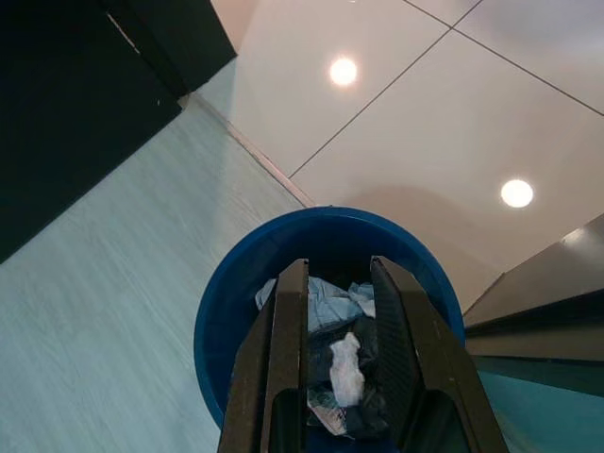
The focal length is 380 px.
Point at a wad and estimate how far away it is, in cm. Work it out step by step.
Position in the image: (344, 367)
Opposite edges: (341, 340), (351, 406)
Apparent size = sqrt((351 - 341)^2 + (406 - 340)^2) = 67 px
True size: about 7.3 cm
Depth = focal length * true size / apparent size = 380 * 7.3 / 67 = 41.4 cm
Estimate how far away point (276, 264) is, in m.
0.53
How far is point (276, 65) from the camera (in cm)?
89.3
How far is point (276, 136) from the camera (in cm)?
84.2
